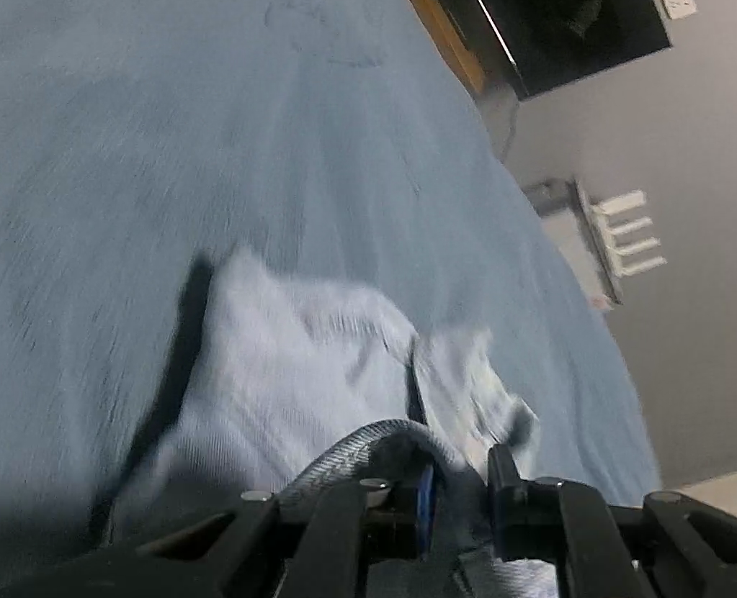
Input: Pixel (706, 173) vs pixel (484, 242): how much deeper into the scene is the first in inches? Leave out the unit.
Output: 35.0
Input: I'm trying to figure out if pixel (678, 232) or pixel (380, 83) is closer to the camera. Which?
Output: pixel (380, 83)
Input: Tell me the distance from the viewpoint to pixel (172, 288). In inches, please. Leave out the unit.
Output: 9.6
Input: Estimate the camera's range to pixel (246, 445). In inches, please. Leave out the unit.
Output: 8.7
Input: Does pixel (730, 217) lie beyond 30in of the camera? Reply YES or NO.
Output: YES
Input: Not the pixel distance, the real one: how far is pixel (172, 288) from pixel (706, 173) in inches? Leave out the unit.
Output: 72.3
